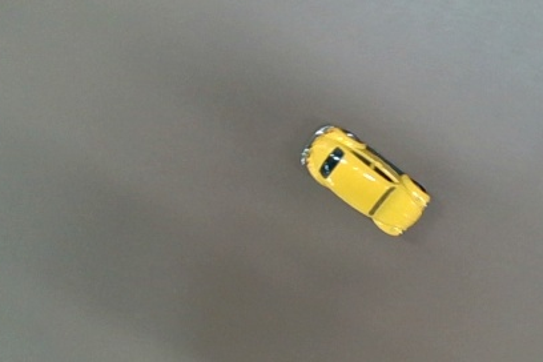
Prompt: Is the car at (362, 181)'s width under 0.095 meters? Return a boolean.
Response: true

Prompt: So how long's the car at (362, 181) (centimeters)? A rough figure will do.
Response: Somewhere around 11 centimeters.

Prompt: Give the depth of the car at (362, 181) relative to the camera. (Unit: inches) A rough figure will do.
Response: Roughly 16 inches from the viewpoint.

